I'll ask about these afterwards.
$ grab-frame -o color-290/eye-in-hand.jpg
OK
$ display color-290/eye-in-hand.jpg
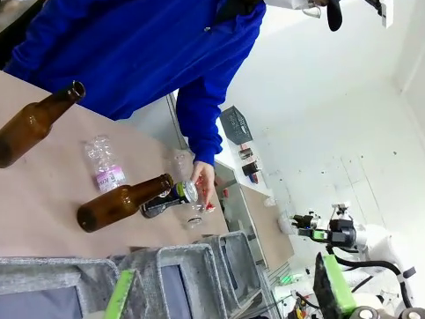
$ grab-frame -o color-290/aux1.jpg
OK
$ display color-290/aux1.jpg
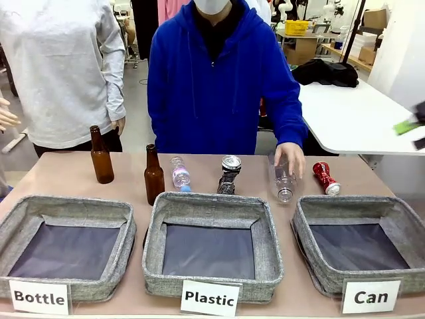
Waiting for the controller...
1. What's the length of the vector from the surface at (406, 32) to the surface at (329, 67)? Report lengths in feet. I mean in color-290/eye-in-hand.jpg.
Roughly 2.8 ft in a straight line.
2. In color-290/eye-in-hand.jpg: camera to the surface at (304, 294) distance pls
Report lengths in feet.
It's roughly 6.6 ft from the lens.
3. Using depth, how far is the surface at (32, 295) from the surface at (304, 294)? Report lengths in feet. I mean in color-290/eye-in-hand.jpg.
6.6 ft
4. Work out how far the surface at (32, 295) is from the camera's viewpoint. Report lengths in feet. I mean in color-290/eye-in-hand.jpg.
1.2 ft or so.
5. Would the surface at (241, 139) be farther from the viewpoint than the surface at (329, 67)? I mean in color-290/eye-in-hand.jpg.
no
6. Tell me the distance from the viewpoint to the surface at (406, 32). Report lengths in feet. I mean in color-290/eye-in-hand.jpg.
The depth is 8.1 ft.
